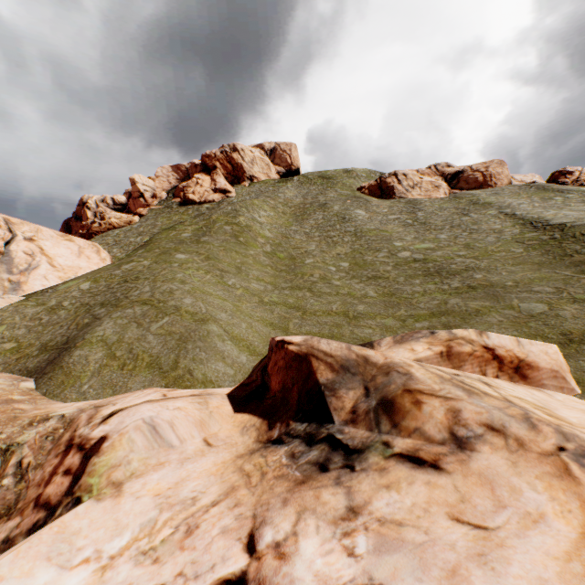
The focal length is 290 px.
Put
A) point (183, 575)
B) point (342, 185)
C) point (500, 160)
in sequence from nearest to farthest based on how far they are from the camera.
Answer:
point (183, 575)
point (500, 160)
point (342, 185)

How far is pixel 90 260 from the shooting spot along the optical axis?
28.0 metres

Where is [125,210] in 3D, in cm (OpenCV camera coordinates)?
(-4213, -2066, 7388)

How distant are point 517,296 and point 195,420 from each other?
710 inches

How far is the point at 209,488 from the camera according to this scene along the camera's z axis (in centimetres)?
651

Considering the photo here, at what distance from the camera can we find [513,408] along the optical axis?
249 inches

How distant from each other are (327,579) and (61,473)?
682 centimetres

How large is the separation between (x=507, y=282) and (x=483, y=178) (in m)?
40.0

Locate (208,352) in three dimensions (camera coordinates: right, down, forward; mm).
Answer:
(-3782, 2707, 13227)

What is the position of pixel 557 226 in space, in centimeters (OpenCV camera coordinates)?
(2219, -556, 2453)

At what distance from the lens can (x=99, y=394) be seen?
36.4 feet

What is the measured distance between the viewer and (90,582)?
14.5 ft

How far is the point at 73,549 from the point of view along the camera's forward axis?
489 cm

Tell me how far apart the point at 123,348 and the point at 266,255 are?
59.0 feet

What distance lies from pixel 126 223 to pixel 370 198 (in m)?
47.2

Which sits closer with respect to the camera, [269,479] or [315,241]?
[269,479]

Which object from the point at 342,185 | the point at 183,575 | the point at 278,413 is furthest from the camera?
the point at 342,185

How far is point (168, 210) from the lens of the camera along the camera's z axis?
6328 cm

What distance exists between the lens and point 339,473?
234 inches

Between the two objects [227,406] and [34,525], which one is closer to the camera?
[34,525]

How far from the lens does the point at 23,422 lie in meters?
8.91

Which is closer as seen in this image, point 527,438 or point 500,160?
point 527,438

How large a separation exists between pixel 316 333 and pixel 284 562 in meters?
12.6
